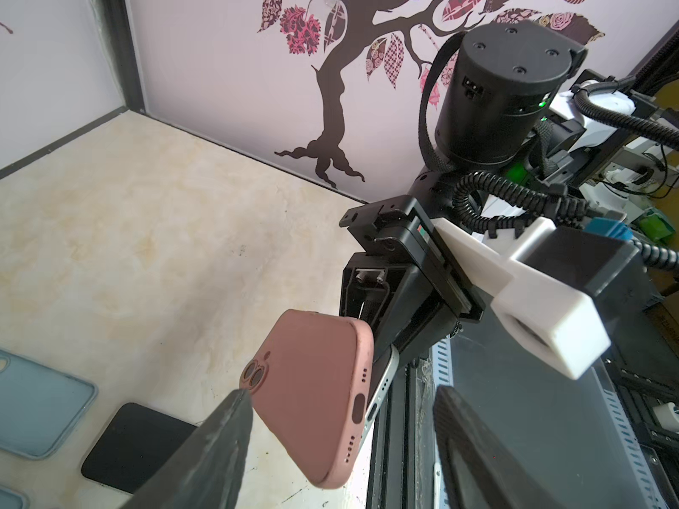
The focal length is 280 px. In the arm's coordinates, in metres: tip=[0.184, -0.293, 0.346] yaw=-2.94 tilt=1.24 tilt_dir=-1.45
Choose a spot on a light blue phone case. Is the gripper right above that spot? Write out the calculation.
Light blue phone case: at (7, 401)
Going straight down, the gripper lands at: (320, 431)
Gap right in the picture ~ -0.300 m
Gap up in the picture ~ 0.075 m
Picture right, in the arm's axes = (cos(yaw), sin(yaw)) = (cos(-2.94), sin(-2.94)) = (-0.980, -0.200)
Picture up, in the arm's axes = (-sin(yaw), cos(yaw)) = (0.200, -0.980)
Move = gap right * picture right + gap up * picture up = -0.300 * (-0.980, -0.200) + 0.075 * (0.200, -0.980) = (0.309, -0.013) m
New position = tip + move = (0.184, -0.293) + (0.309, -0.013) = (0.493, -0.306) m
Distance to move = sqrt(0.309**2 + (-0.013)**2) = 0.309 m
Lined up (within 0.02 m)? 0.309 >= 0.02, so no
